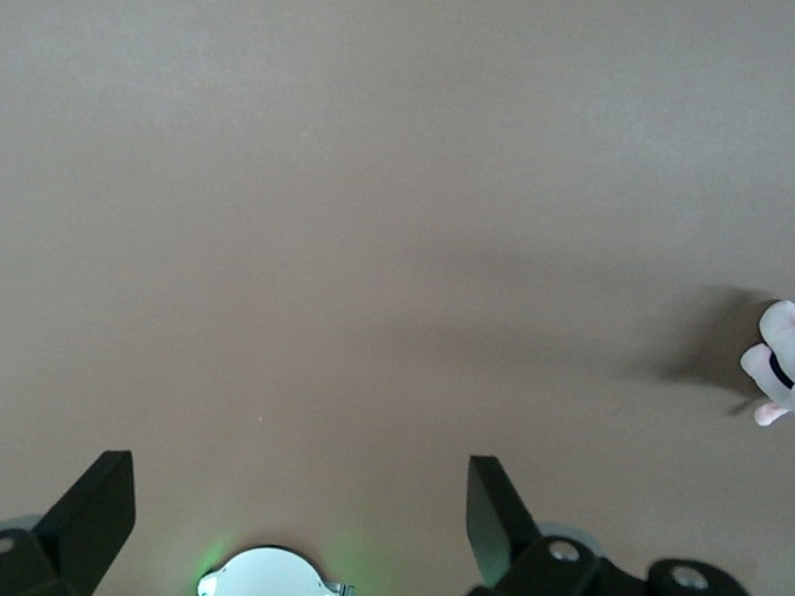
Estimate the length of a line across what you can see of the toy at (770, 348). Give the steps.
Physical span: about 13.3 cm
Edges: (770, 306), (770, 423)
Apparent span = 423 - 306 = 117 px
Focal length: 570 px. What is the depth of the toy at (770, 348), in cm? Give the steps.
Depth = focal length * physical span / apparent span = 570 * 13.3 / 117 = 64.8 cm
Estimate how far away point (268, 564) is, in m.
0.700
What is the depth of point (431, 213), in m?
0.616
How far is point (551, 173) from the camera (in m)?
0.602
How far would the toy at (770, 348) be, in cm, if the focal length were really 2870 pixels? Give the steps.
Depth = focal length * physical span / apparent span = 2870 * 13.3 / 117 = 326.2 cm
